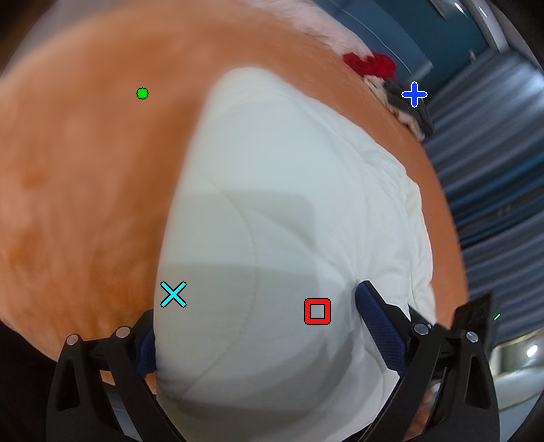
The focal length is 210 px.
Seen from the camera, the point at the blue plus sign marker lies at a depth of 0.835 meters.
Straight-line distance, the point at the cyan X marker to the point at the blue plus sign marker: 1.408 meters.
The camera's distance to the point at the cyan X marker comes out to 0.079 meters.
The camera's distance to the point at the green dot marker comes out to 0.172 meters.
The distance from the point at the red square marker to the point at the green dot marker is 0.273 meters.
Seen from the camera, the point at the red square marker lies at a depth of 0.094 meters.
